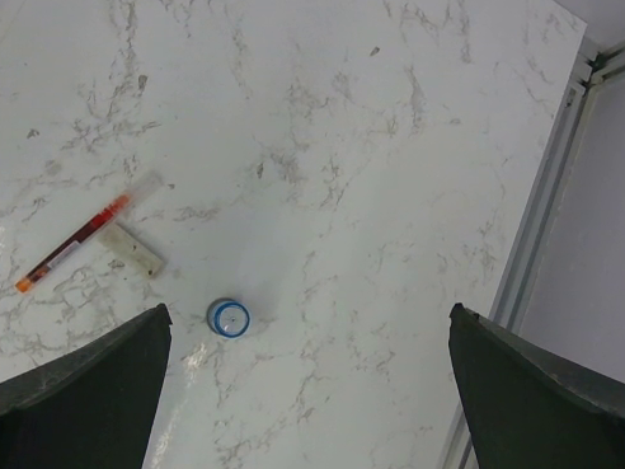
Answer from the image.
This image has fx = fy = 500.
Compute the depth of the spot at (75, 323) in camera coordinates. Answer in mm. 408
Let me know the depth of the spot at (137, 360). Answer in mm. 123
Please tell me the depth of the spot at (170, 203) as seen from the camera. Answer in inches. 17.3
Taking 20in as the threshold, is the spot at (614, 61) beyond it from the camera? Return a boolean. True
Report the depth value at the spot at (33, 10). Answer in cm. 42.4
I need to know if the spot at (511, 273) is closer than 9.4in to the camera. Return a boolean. False
